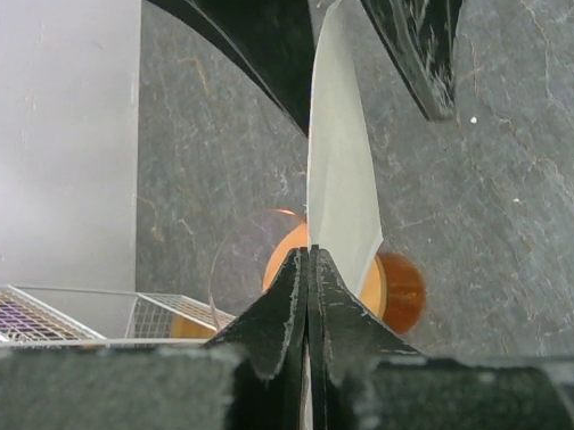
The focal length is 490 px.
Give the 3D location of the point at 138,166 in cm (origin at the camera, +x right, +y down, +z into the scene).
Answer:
(-24.9, -8.2, 84.3)

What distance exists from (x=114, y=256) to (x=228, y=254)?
0.21 m

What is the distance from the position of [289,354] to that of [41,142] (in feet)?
2.45

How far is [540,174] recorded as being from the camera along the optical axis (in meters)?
0.46

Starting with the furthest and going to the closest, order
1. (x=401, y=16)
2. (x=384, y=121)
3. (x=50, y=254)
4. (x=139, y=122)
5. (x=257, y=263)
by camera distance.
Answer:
(x=139, y=122), (x=50, y=254), (x=257, y=263), (x=384, y=121), (x=401, y=16)

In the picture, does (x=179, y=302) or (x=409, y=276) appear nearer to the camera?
(x=409, y=276)

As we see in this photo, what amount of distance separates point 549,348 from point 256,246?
0.36 meters

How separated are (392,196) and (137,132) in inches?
19.70

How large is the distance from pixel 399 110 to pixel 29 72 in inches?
21.08

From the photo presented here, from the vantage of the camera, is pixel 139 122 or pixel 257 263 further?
pixel 139 122

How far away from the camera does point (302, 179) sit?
2.077 feet

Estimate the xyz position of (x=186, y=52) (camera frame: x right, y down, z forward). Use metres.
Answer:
(-0.167, -0.271, 0.820)

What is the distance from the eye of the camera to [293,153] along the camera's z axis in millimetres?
649

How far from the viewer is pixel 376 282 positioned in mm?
393

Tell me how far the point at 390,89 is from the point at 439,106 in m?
0.42

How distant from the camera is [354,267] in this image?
0.20 metres

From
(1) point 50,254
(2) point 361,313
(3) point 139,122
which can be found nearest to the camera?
(2) point 361,313

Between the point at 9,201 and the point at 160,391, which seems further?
the point at 9,201

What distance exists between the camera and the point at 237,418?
3.6cm

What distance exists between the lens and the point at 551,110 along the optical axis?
465 millimetres

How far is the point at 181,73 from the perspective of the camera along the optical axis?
816mm

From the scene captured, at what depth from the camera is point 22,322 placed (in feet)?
1.54

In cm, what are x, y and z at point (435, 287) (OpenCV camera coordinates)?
(15.5, 7.5, 50.6)
